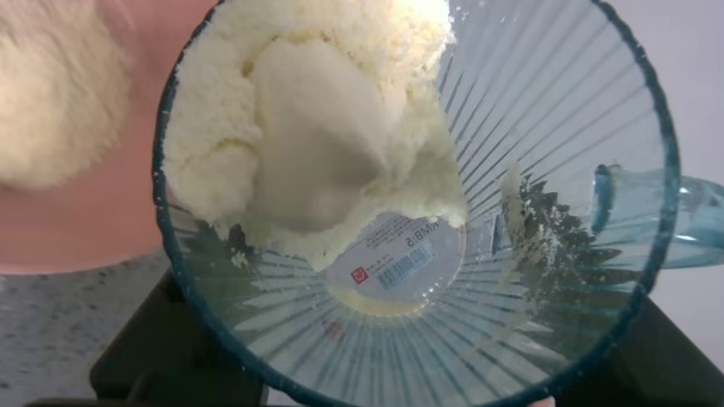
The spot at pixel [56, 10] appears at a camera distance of 150 mm.
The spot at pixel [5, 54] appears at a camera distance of 129 mm.
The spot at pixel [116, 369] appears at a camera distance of 62 mm.
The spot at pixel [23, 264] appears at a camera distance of 109 mm.
